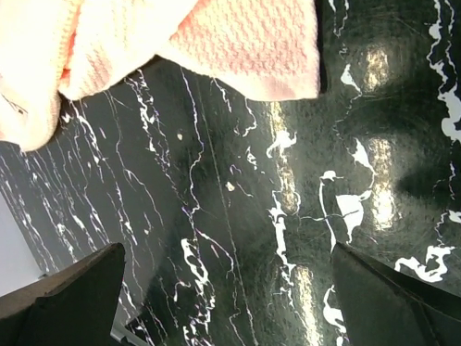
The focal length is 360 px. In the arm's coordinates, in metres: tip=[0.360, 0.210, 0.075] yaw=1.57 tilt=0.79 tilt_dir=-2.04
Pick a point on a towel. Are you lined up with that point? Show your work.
Towel: at (220, 34)
Going straight down, the gripper lands at: (309, 192)
Gap right in the image ≈ -0.052 m
Gap up in the image ≈ 0.072 m
Image right, in the arm's axes = (cos(yaw), sin(yaw)) = (cos(1.57), sin(1.57)) = (0.001, 1.000)
Image up, in the arm's axes = (-sin(yaw), cos(yaw)) = (-1.000, 0.001)
Move = gap right * image right + gap up * image up = -0.052 * (0.001, 1.000) + 0.072 * (-1.000, 0.001) = (-0.072, -0.052) m
Goal = tip + move = (0.360, 0.210) + (-0.072, -0.052) = (0.288, 0.158) m
Distance to move = sqrt((-0.072)^2 + (-0.052)^2) = 0.089 m
Lined up (within 0.02 m)? 0.089 >= 0.02, so no
